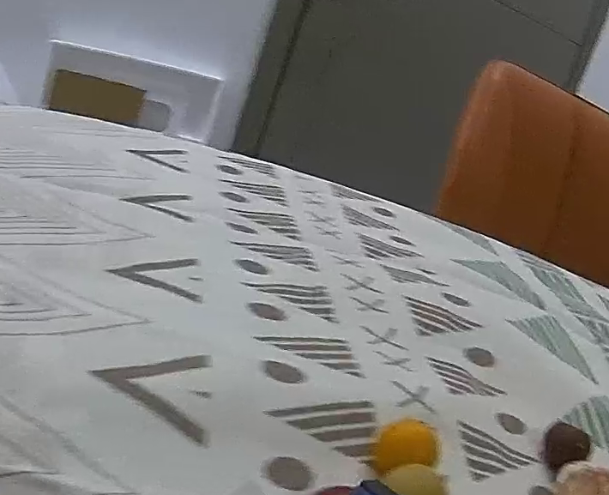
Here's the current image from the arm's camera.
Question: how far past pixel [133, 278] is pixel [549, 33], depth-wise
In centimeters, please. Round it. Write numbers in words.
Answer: one hundred thirty-nine centimetres

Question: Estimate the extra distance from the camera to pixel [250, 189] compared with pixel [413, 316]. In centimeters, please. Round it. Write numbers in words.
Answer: ten centimetres

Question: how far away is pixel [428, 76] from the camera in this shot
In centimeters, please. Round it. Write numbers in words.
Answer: one hundred seventy centimetres

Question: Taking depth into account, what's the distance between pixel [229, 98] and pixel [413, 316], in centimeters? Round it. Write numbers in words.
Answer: one hundred forty-two centimetres

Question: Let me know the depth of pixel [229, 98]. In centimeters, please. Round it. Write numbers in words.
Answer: one hundred sixty-eight centimetres

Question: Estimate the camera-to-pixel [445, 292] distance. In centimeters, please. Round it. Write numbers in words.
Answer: thirty-eight centimetres

